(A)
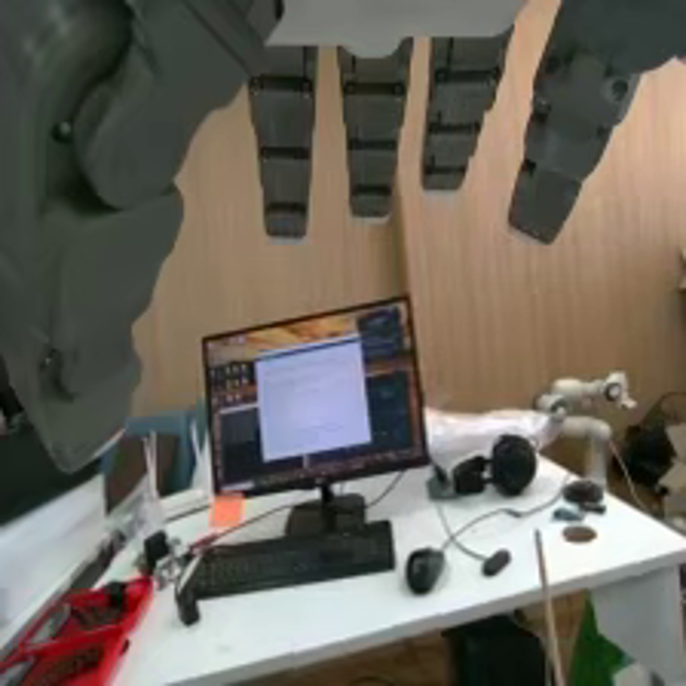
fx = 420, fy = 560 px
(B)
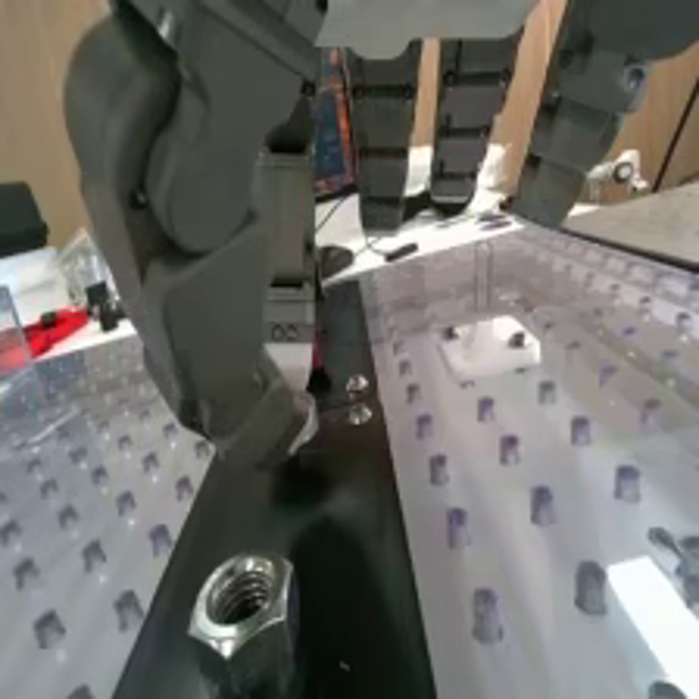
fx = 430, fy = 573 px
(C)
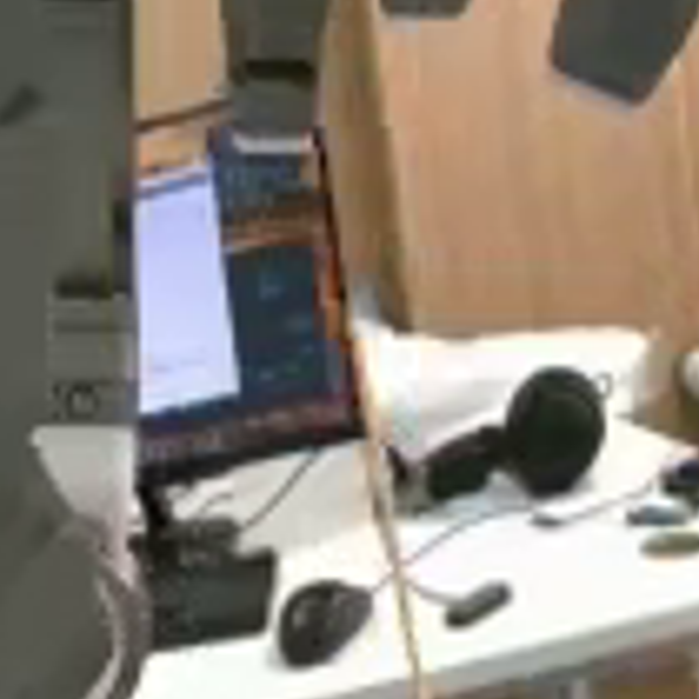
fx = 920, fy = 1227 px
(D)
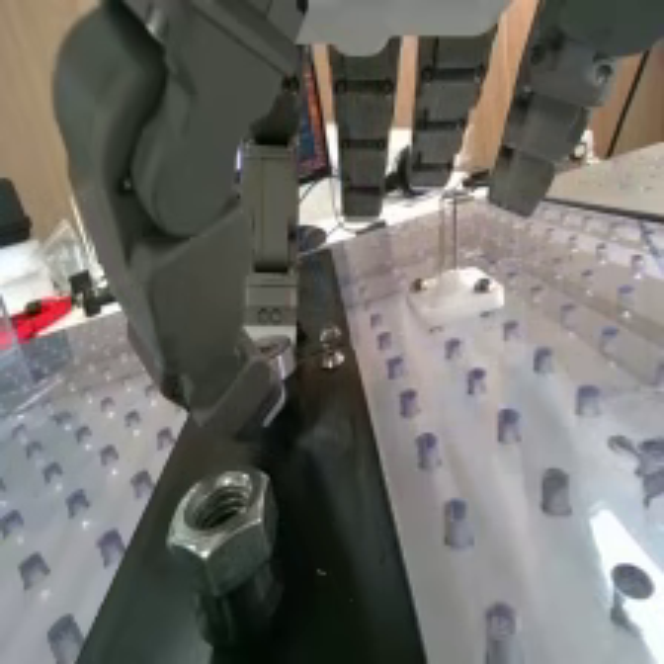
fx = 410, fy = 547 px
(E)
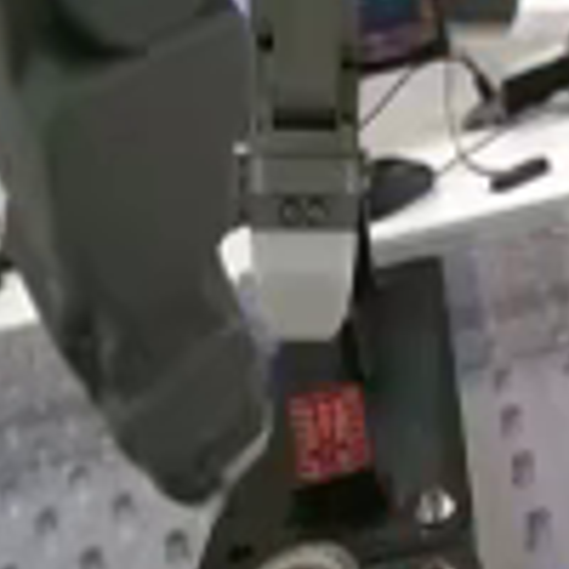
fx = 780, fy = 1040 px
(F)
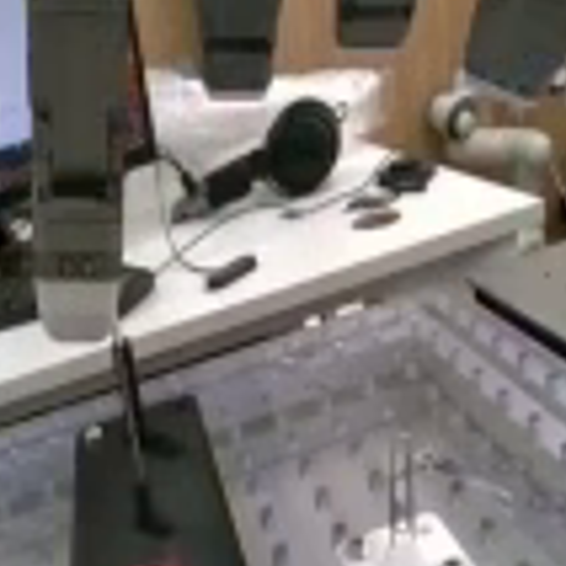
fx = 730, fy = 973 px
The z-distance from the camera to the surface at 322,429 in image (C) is 3.4 ft.
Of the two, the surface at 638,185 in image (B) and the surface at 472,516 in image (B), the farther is the surface at 638,185 in image (B).
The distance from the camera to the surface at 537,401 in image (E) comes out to 0.8 ft.
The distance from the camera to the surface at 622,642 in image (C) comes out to 2.4 ft.
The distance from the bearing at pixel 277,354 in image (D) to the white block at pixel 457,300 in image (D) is 0.3 ft.
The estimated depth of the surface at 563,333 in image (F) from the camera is 1.3 ft.
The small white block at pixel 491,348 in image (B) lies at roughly 0.6 ft from the camera.
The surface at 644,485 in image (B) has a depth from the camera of 0.4 ft.
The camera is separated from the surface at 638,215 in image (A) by 9.1 ft.
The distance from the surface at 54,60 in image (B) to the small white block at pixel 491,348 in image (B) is 10.1 ft.
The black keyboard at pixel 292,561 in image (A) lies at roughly 2.8 ft from the camera.
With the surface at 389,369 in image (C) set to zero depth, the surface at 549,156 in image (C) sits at 5.0 ft.
